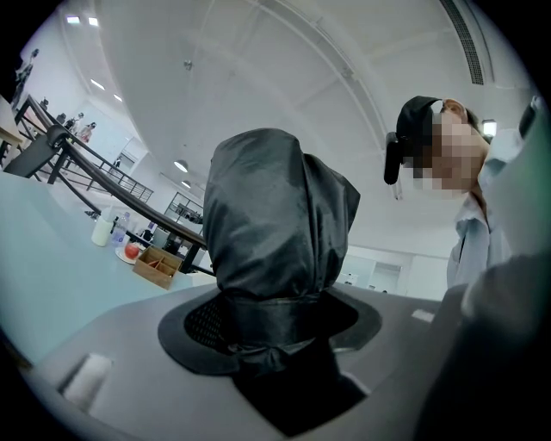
If I'm looking through this camera, how far away is the umbrella at (276, 215)? -> Somewhere near 0.3 feet.
If I'm looking through this camera, how far away is the surface at (300, 138)? -> Somewhere near 8.5 feet.
If I'm looking through this camera, how far away is the surface at (333, 161)? -> Somewhere near 8.9 feet.
If I'm looking through this camera, how far away is the surface at (248, 222)? -> Somewhere near 0.3 feet.
